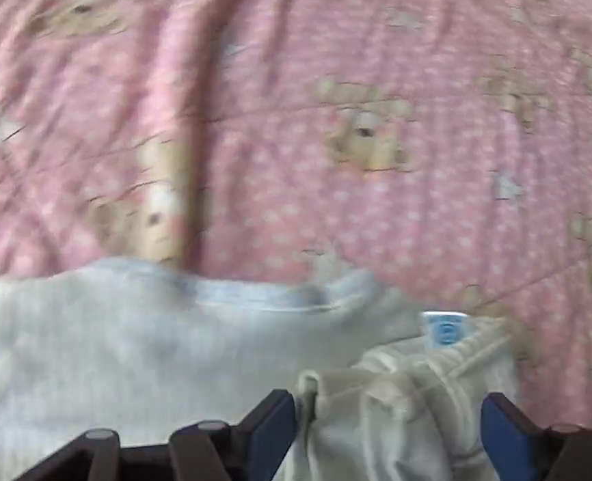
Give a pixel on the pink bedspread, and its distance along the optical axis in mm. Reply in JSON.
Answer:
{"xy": [454, 111], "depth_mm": 283}

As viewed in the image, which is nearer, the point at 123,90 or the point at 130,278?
the point at 130,278

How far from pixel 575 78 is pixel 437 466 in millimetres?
343

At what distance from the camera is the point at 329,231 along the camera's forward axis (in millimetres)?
223

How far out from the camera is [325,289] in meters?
0.177

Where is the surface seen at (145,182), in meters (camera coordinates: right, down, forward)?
(-0.061, -0.024, 0.201)

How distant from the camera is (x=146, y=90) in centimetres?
21.7

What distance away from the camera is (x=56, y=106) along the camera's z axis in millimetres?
203

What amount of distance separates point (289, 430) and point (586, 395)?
190 mm

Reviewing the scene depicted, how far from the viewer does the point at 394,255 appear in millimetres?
229

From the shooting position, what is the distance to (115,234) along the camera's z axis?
0.191 metres

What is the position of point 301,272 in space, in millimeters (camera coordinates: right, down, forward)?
(2, 13, 211)

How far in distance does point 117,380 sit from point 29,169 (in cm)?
10.2

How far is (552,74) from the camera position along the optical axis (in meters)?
0.343

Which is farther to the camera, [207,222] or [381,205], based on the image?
[381,205]

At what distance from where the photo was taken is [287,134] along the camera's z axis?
0.775 ft

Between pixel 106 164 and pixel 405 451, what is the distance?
158mm

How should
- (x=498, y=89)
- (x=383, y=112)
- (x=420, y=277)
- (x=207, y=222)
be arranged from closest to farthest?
(x=207, y=222) → (x=420, y=277) → (x=383, y=112) → (x=498, y=89)
